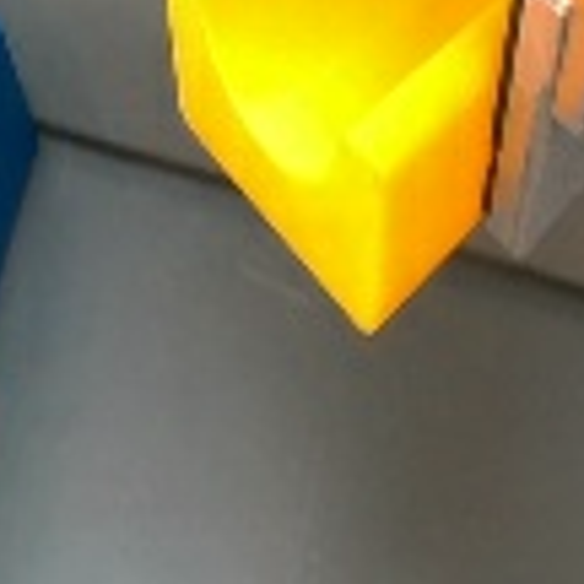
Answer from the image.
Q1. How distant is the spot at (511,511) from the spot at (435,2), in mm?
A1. 163 millimetres

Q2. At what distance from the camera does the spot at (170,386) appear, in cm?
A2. 30.1 centimetres

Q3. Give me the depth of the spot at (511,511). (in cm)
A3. 27.3 centimetres

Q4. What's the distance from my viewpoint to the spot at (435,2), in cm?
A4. 14.6 centimetres

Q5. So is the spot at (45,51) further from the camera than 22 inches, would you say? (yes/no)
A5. no

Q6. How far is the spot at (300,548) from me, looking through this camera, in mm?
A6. 272 millimetres

